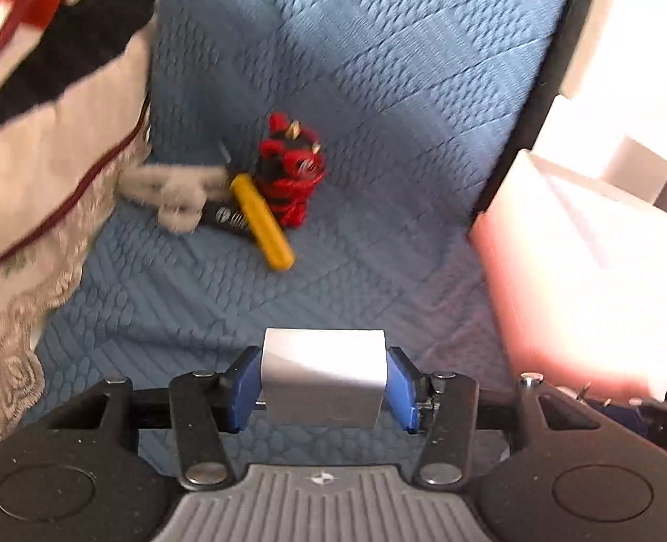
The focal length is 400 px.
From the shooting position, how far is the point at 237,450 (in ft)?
0.706

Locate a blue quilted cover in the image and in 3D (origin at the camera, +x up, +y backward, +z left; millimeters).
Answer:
(351,62), at (183, -317, -17)

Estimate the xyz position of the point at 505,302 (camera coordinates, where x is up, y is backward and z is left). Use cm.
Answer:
(-2.9, -33.6, -15.6)

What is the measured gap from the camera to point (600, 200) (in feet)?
1.243

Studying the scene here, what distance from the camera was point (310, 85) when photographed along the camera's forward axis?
13.00 inches

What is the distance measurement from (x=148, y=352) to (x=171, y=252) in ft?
0.313

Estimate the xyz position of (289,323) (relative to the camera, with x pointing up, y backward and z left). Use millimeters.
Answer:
(-38, -289, 32)

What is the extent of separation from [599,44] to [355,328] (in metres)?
0.366

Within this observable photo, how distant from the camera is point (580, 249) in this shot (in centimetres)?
25.0

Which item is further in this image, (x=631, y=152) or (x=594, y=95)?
(x=631, y=152)

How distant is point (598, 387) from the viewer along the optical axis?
0.687 ft

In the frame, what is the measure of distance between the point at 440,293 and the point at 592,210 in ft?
0.750

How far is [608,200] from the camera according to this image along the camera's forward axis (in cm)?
37.7

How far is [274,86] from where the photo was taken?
331 millimetres

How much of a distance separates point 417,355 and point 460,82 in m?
0.245

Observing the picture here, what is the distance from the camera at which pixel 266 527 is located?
0.162ft

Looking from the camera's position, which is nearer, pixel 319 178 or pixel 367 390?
pixel 367 390
